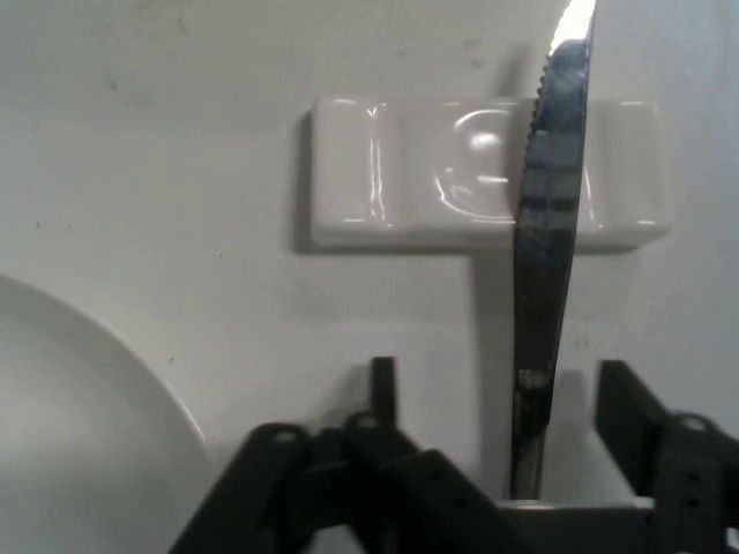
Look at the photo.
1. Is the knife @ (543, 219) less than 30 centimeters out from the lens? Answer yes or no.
Yes.
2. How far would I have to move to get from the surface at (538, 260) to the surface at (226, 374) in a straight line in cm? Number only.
9.1
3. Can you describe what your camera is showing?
A shiny metal knife lies across a glossy white ceramic rest, with part of a round white plate at the left and black gripper fingers at the bottom.
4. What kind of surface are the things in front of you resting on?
A flat white surface
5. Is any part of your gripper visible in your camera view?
Yes, its black fingers
